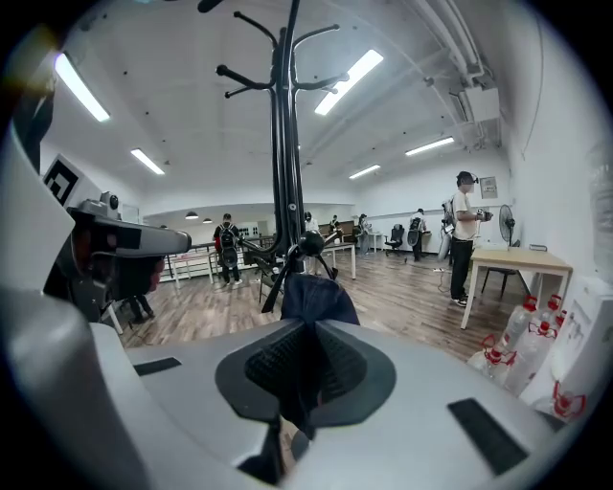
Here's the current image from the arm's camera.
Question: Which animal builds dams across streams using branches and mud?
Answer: The beaver

Question: I'd like to know the distance between the spot at pixel <197, 144> and the stand at <281, 143>. Report lengths in m.
Answer: Somewhere around 4.55 m.

Question: ok so the spot at pixel <361, 134> and the spot at pixel <436, 281>, which one is further away from the camera in this shot
Answer: The spot at pixel <361, 134> is deeper.

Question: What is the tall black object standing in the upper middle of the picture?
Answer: It is a coat rack with several curved hooks.

Question: From the camera, how far is the spot at pixel <284, 167>? Report lengths in m.
Answer: Close to 0.23 m.

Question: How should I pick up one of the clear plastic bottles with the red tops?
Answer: By its red handle, gently

Question: Report the depth value at the stand at <281, 143>. Report lengths in m.
Answer: Estimated at 0.22 m.

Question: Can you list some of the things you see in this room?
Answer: People, tables, fan, bottles, chairs, ceiling lights

